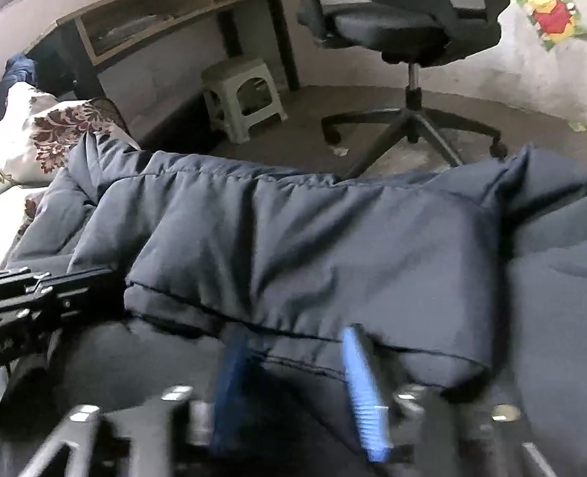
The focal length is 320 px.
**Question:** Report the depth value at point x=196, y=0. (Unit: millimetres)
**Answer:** 779 millimetres

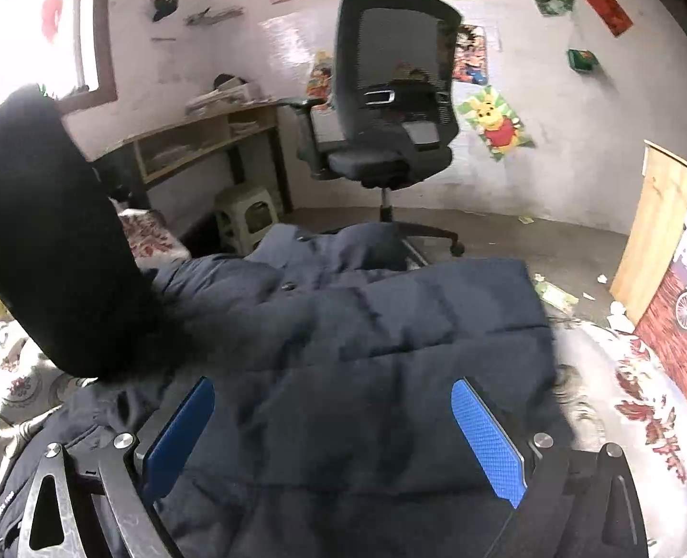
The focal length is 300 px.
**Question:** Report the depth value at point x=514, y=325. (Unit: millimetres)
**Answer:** 220 millimetres

